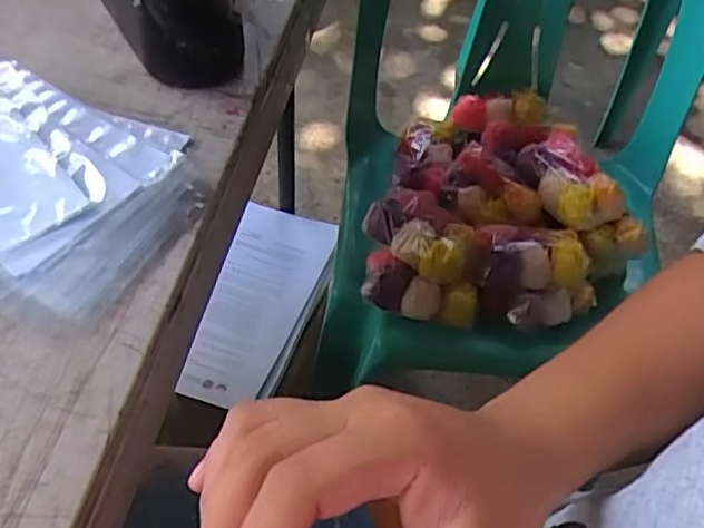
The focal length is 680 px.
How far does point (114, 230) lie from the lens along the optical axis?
1.036ft

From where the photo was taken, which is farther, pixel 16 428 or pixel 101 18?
pixel 101 18

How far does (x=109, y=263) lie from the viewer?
309 millimetres

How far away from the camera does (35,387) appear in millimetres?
275

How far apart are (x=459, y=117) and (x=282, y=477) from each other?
693 millimetres

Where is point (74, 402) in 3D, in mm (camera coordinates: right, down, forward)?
(-112, 56, 274)

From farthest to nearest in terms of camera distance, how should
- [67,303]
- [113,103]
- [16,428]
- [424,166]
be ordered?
[424,166] > [113,103] > [67,303] > [16,428]

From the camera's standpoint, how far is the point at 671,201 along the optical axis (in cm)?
142.8

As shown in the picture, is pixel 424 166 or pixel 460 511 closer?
pixel 460 511

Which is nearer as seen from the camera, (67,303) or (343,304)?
(67,303)

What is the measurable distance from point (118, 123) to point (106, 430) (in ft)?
0.55

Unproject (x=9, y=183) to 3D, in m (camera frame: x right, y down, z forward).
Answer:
(-0.162, -0.038, 0.322)

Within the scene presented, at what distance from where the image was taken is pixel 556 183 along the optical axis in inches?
28.06

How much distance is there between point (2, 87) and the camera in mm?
355

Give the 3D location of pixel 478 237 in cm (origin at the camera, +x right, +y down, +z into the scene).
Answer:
(12.5, -2.6, 67.2)

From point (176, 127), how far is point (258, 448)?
8.56 inches

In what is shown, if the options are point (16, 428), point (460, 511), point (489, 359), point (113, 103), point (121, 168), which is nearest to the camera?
point (460, 511)

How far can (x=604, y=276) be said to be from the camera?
76.6 cm

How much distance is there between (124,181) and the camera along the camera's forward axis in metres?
0.33

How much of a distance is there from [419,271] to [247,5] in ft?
1.18

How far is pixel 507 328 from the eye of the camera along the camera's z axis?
684 millimetres

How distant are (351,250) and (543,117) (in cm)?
28.4

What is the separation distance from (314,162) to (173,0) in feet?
3.46
